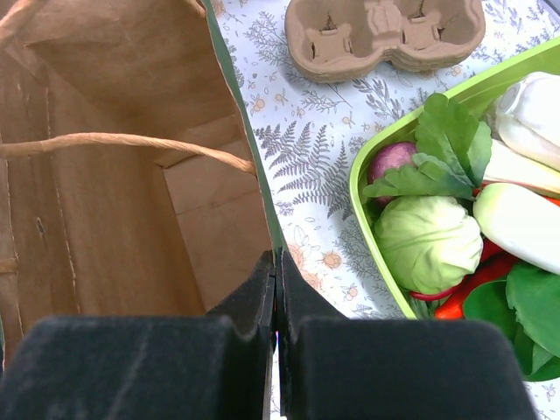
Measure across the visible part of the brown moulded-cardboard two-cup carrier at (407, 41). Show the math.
True size ≈ 21.0 cm
Edges: (287, 41), (481, 41)
Apparent size = 481 − 287 = 194 px
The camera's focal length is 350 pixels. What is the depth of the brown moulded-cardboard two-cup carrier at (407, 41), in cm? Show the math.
Depth = focal length × true size / apparent size = 350 × 21.0 / 194 = 37.9 cm
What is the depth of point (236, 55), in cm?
43.3
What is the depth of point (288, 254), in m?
0.14
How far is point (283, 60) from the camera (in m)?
0.43
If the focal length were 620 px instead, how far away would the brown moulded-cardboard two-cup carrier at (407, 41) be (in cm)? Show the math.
Depth = focal length × true size / apparent size = 620 × 21.0 / 194 = 67.1 cm
